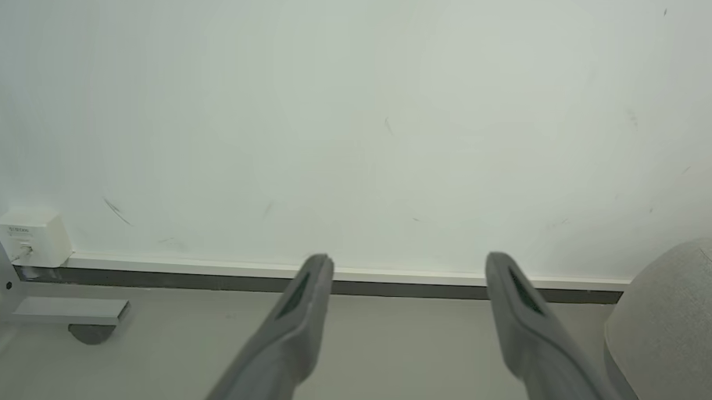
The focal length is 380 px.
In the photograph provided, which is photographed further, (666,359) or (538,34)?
(538,34)

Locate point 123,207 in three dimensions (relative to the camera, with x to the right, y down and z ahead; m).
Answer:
(-0.423, 0.015, 0.742)

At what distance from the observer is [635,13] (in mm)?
565

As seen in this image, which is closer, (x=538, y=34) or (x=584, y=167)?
(x=538, y=34)

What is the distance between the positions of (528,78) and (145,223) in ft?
2.41

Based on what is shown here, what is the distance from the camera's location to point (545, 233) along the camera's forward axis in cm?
75.5

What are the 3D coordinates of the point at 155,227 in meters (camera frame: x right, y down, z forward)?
(-0.378, 0.054, 0.760)

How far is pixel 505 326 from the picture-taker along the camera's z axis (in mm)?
83

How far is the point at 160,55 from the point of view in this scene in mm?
622

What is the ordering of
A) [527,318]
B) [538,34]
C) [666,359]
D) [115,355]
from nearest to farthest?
[527,318] → [666,359] → [538,34] → [115,355]

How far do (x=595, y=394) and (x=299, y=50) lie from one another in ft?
2.05

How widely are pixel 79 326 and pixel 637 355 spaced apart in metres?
0.91

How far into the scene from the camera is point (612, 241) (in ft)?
2.50

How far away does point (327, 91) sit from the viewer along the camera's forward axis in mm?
638

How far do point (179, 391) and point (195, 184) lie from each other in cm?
34.9

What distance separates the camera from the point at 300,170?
70.2cm

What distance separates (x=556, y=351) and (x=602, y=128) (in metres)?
0.73

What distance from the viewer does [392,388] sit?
63.1cm

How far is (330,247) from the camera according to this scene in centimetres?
77.5

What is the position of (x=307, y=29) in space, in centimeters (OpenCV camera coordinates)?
(-7.0, -25.3, 59.9)

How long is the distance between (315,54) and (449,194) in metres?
0.34

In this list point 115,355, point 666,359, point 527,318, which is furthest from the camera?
point 115,355
